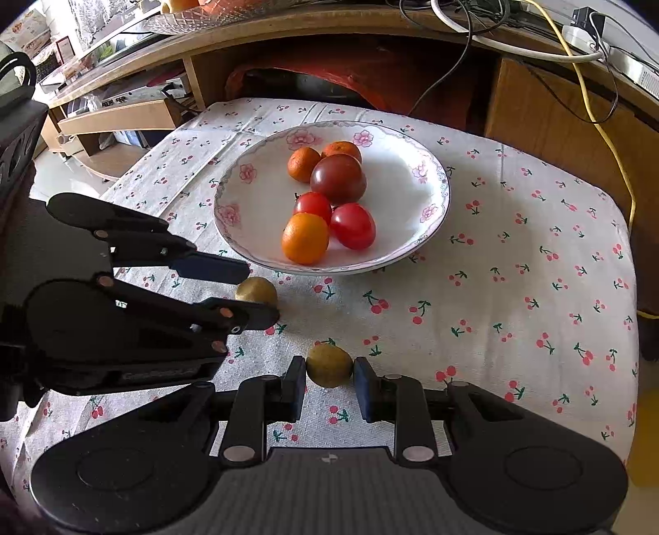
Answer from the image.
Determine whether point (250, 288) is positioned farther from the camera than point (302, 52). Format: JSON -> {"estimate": false}
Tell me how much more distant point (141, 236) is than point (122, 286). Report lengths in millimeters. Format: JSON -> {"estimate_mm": 35}
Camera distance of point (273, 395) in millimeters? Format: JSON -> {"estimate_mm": 97}
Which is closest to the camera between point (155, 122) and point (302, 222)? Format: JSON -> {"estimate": "point (302, 222)"}
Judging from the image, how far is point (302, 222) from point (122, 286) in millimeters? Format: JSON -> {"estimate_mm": 116}
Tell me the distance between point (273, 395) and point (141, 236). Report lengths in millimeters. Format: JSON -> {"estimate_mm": 118}
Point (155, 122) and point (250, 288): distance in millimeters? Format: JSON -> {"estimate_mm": 400}
